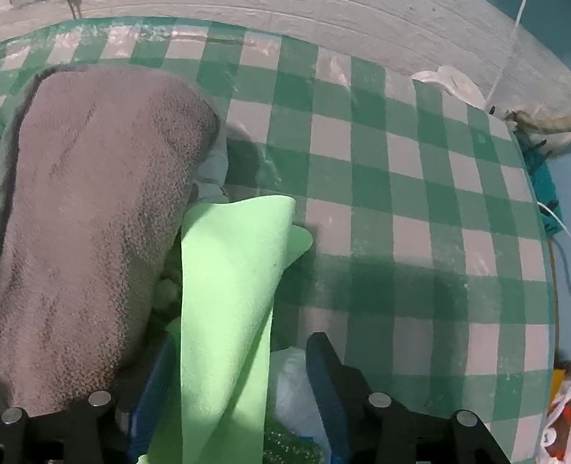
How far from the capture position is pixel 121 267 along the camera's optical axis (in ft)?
0.30

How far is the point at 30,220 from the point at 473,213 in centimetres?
28.0

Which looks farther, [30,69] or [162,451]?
[30,69]

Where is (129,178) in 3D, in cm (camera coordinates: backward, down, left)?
(-10.5, -2.1, 5.8)

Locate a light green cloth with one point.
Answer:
[228, 319]

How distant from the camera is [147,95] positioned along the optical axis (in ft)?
0.40

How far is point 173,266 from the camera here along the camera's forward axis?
113 millimetres

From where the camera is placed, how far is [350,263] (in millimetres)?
188

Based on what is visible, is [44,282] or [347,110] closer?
[44,282]

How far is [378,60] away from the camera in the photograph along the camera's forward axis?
2.158ft

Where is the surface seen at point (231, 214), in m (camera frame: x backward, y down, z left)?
(-0.122, -0.007, 0.021)

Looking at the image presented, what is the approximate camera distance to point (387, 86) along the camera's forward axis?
0.24 m

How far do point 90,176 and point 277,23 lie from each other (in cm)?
68.7

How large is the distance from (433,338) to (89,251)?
0.637 ft

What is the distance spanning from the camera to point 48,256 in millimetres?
90

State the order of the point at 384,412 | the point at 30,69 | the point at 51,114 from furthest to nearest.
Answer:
1. the point at 30,69
2. the point at 51,114
3. the point at 384,412

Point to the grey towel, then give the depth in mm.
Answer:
(96, 239), 94 mm

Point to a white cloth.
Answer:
(291,380)

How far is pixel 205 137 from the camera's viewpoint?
13.3cm

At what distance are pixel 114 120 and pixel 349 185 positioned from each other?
0.15m
